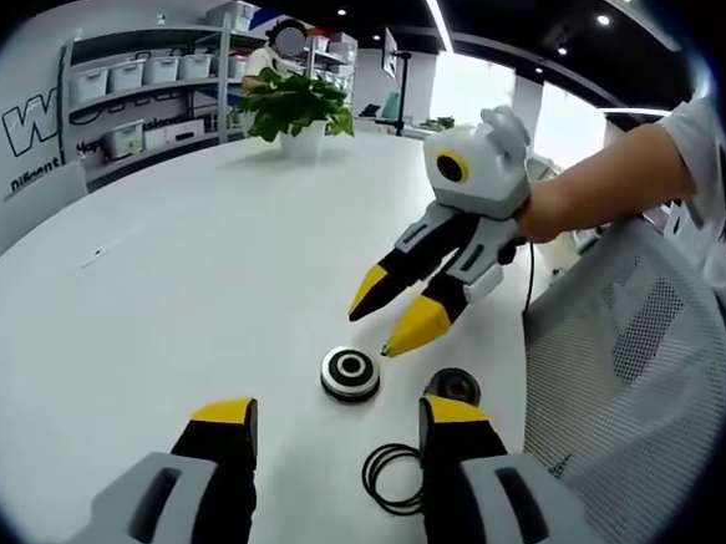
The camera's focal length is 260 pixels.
Prompt: What depth would a depth sensor at the camera report for the spot at pixel (x=295, y=310)? I need it in cm.
Response: 24.0

Prompt: What's the depth of the spot at pixel (x=438, y=324) in this frame? I need it in cm.
Response: 16.6

Prompt: Determine the distance from the spot at pixel (x=295, y=310) to the spot at pixel (x=258, y=142). I need it in cm.
Response: 108.2

Prompt: Tell me the distance from the camera to the spot at pixel (x=527, y=202). I need it in cm.
Response: 18.6

Prompt: How much deeper does the spot at pixel (x=329, y=71) sit in the image than the spot at pixel (x=258, y=142)? I need it in cm.
Response: 210.7

Prompt: what depth is the spot at pixel (x=156, y=341) at
I need it in cm.
Response: 17.9

Prompt: dist the spot at pixel (x=445, y=303) to the spot at pixel (x=329, y=71)? I need it in cm.
Response: 430.0

Prompt: At what distance from the camera does the spot at pixel (x=445, y=303) appear? I need it in cm.
Response: 16.6

